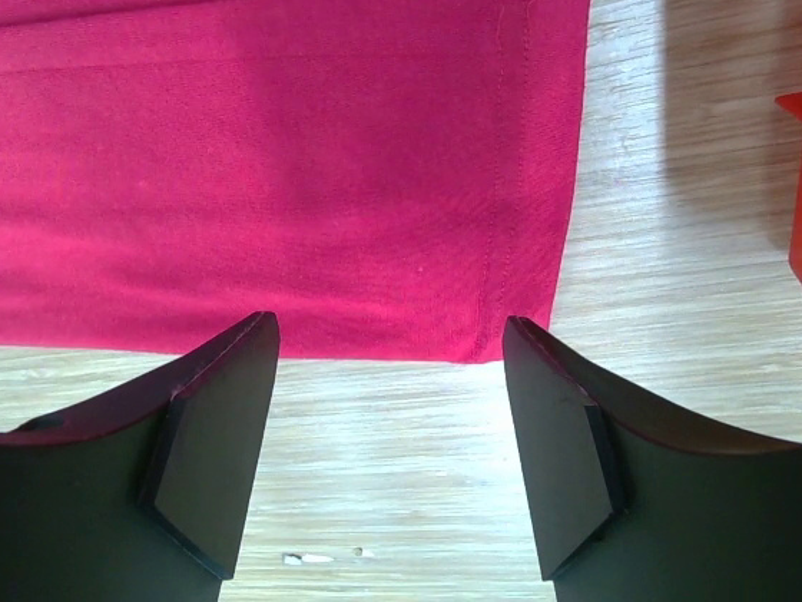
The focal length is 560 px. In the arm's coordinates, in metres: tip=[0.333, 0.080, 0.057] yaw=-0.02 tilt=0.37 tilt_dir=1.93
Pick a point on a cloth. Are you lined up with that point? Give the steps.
Cloth: at (345, 161)
Where the gripper would land: (407, 247)
Offset right in the picture ≈ -0.020 m
Offset up in the picture ≈ 0.029 m
Picture right, in the arm's axes = (cos(yaw), sin(yaw)) = (cos(-0.02), sin(-0.02)) = (1.000, -0.020)
Picture up, in the arm's axes = (-sin(yaw), cos(yaw)) = (0.020, 1.000)
Move = offset right × picture right + offset up × picture up = -0.020 × (1.000, -0.020) + 0.029 × (0.020, 1.000) = (-0.019, 0.029) m
Target = tip + move = (0.333, 0.080) + (-0.019, 0.029) = (0.314, 0.109) m
Length of the move = √((-0.019)² + 0.029²) = 0.035 m
Lined up (within 0.02 m)? 0.035 ≥ 0.02, so no
